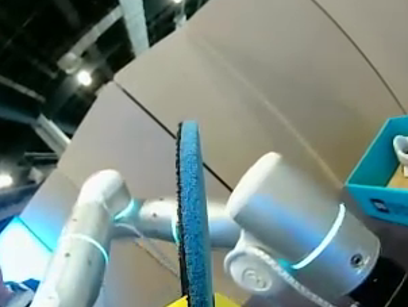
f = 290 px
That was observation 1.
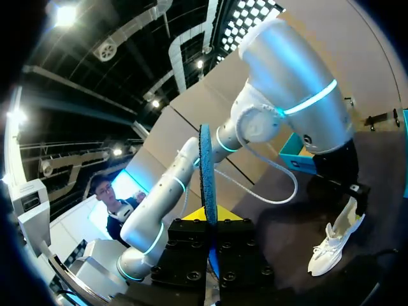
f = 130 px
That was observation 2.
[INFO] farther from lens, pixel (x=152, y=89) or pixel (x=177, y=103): pixel (x=152, y=89)
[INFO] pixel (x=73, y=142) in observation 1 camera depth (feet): 5.9
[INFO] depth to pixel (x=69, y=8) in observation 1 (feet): 16.0
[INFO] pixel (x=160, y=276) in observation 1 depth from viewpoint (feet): 6.4
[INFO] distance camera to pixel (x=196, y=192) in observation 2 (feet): 6.7
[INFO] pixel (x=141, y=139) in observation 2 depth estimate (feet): 21.7
